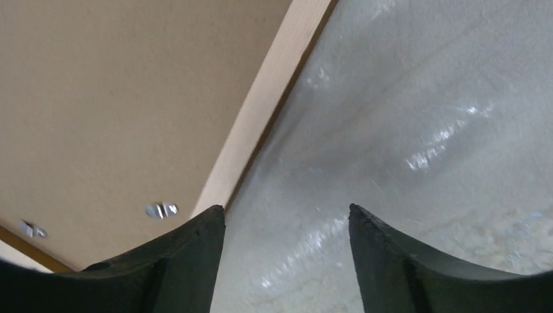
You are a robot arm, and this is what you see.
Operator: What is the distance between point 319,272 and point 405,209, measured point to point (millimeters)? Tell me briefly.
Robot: roughly 66 mm
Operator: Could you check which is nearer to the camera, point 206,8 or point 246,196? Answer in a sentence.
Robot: Point 206,8 sits closer.
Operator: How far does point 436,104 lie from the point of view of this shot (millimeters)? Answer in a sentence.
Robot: I'd estimate 145 mm.
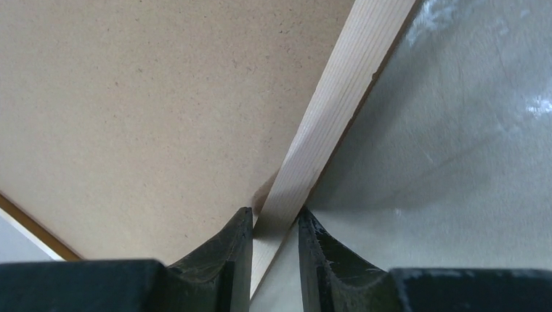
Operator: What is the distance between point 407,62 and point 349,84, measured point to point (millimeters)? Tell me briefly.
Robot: roughly 21 mm
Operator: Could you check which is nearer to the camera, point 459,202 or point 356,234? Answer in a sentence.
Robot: Point 459,202 sits closer.
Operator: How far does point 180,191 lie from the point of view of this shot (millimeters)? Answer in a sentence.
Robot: I'd estimate 191 mm.
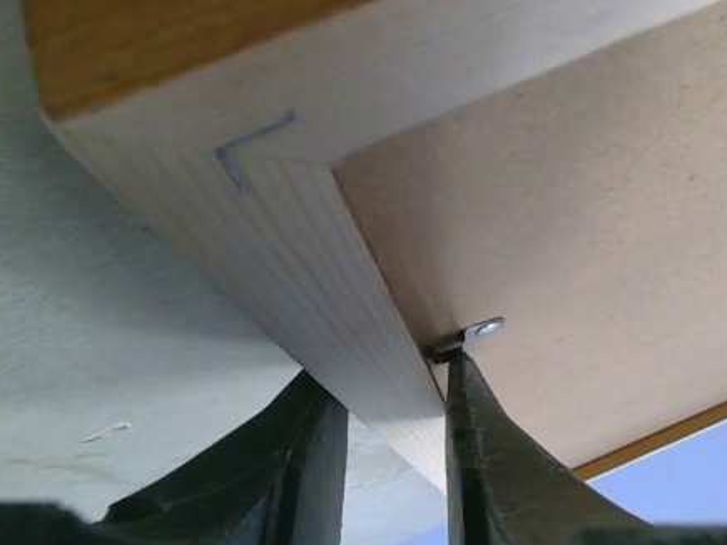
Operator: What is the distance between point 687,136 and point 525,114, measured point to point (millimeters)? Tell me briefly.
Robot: roughly 33 mm
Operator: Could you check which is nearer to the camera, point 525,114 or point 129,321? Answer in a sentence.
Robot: Point 525,114 sits closer.
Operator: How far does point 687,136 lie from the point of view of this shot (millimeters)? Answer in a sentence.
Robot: I'd estimate 99 mm.
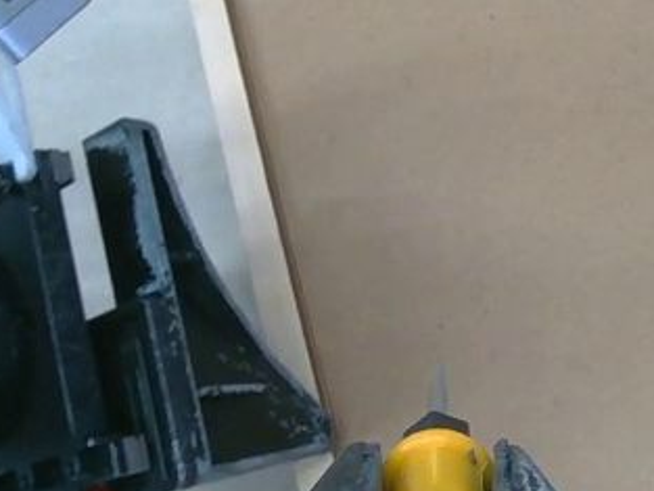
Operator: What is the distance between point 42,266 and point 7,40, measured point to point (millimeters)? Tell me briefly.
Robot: roughly 66 mm
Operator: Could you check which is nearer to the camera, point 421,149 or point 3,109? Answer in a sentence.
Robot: Point 3,109 sits closer.
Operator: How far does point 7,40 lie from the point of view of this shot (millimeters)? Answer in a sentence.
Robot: I'd estimate 260 mm.
